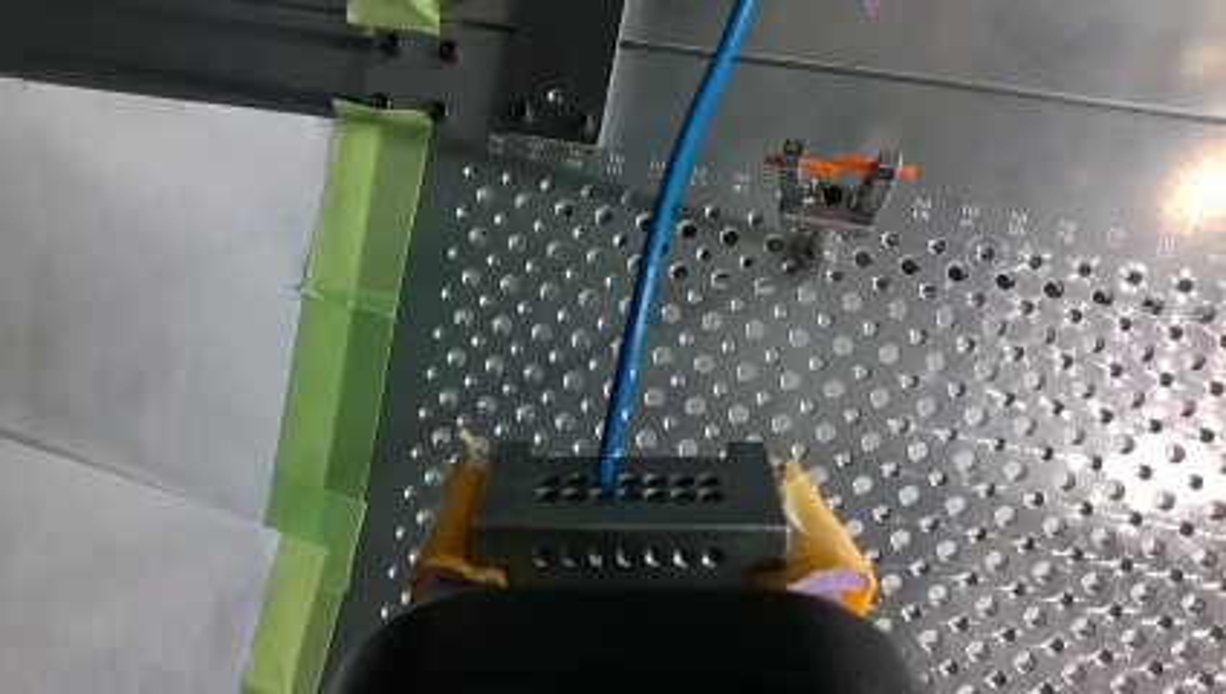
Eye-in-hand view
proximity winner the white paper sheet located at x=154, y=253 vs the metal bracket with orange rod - the metal bracket with orange rod
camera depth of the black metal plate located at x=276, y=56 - 450 mm
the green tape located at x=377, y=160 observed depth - 433 mm
